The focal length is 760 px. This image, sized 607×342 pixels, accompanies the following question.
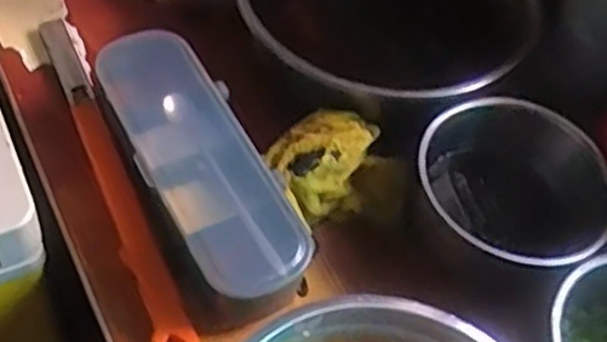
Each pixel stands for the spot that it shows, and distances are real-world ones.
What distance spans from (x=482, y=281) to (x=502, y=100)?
158mm

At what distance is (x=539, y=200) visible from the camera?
0.714 metres

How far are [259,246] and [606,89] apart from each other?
0.346m

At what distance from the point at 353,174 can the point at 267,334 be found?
7.31 inches

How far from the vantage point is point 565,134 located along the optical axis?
630 mm

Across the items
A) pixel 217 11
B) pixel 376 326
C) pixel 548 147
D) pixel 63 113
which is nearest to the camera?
pixel 376 326

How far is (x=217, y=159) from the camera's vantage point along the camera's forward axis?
2.004 ft

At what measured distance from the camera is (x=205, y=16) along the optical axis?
2.648 feet

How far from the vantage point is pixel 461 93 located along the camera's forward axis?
0.650 m

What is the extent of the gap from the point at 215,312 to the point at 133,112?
8.03 inches

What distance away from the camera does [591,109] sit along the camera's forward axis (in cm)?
70.8

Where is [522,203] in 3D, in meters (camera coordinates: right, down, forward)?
(0.194, 0.028, 0.716)

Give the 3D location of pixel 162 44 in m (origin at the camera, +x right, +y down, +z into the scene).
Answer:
(-0.124, -0.112, 0.661)

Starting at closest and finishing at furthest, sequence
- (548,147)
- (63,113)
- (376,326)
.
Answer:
1. (376,326)
2. (548,147)
3. (63,113)

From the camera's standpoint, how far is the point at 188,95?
2.181ft

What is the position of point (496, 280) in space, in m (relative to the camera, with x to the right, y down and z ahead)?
(0.164, 0.094, 0.687)

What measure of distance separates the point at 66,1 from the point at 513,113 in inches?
18.06

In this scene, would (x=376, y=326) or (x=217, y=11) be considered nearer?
(x=376, y=326)

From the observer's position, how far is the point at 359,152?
25.44 inches

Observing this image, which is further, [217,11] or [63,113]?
[217,11]

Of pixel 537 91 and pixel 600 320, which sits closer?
pixel 600 320

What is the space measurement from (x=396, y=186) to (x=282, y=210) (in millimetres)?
135

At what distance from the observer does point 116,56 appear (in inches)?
26.51
